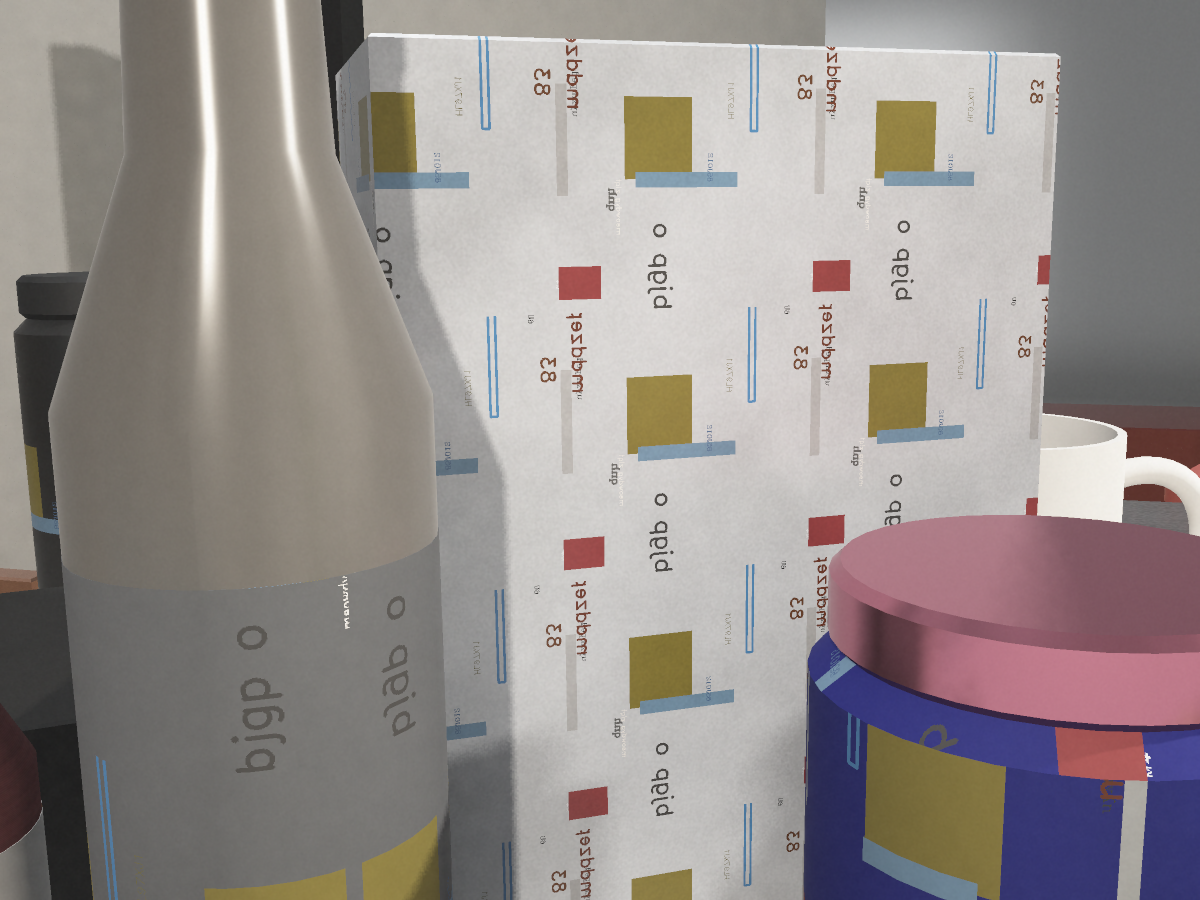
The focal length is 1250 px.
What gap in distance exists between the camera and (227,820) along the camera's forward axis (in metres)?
0.184

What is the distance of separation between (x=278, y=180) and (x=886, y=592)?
0.115 metres

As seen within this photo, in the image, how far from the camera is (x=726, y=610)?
27.9 cm

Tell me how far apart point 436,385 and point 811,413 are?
84 mm

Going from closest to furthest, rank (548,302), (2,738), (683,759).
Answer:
1. (2,738)
2. (548,302)
3. (683,759)

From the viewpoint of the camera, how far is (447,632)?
0.855ft

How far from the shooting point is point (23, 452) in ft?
9.073

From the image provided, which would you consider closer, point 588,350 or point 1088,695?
point 1088,695

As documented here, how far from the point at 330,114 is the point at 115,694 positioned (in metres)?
0.094

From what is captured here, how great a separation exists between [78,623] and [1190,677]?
16.5 centimetres

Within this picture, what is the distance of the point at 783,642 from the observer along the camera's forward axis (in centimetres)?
28.5

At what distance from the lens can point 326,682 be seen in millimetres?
185

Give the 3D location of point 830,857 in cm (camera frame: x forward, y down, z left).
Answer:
(21.5, 7.0, -4.0)

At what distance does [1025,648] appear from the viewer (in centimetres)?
18.4

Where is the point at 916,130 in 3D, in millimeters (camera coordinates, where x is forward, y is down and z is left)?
(273, -70, -69)

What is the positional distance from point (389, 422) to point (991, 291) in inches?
6.25

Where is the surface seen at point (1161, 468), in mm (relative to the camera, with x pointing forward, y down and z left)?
(449, 7, -202)

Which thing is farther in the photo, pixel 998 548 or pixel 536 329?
pixel 536 329

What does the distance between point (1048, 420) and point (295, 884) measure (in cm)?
37.8

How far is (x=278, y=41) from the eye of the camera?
0.183 meters

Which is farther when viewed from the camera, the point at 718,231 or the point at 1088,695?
the point at 718,231

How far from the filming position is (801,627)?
11.25 inches

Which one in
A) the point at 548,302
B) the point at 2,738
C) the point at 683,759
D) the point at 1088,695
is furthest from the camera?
the point at 683,759
